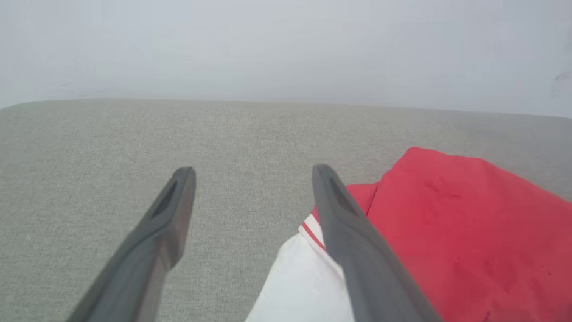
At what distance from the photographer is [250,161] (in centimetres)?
34.3

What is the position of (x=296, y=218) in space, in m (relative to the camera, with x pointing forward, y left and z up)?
(0.286, -0.009, -0.055)

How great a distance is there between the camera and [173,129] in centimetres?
38.2

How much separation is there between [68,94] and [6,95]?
139mm

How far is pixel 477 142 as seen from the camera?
434 mm

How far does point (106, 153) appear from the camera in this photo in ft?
1.08

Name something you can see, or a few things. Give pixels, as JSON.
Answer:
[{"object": "white sleeve", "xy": [299, 310]}]

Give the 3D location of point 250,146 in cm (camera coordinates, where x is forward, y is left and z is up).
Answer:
(36.6, 4.5, 1.8)

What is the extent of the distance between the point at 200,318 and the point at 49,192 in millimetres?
204

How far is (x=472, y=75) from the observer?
26.70 inches

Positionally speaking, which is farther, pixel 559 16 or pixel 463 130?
pixel 559 16

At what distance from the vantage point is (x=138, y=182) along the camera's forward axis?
0.30m

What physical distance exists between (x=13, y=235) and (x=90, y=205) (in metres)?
0.07

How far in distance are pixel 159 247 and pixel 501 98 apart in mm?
871

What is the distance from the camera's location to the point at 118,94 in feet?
2.02

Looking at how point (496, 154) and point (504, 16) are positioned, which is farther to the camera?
point (504, 16)

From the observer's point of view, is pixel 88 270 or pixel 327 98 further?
pixel 327 98

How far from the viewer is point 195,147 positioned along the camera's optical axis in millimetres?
354
